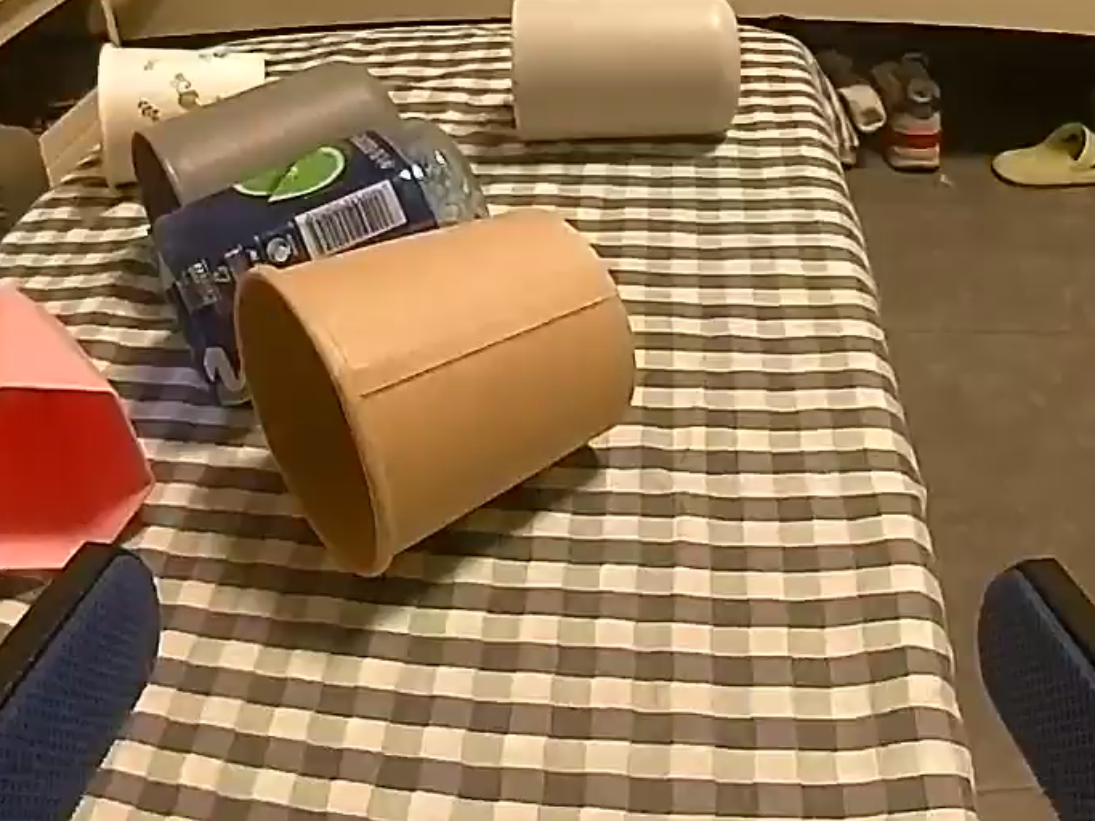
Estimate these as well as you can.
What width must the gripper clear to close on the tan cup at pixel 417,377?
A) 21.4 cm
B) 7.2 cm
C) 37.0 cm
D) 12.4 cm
B
